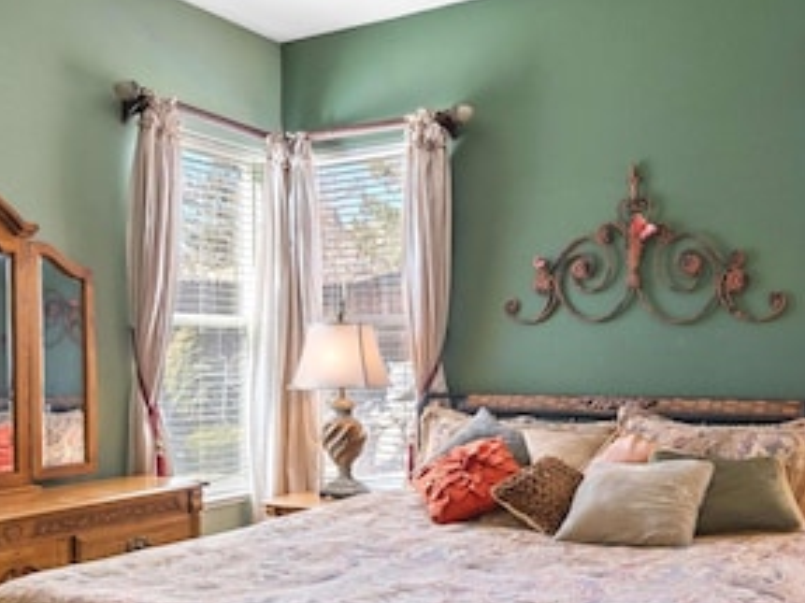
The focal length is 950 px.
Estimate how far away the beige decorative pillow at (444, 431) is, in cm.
419.9
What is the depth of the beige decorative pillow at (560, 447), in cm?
361.6
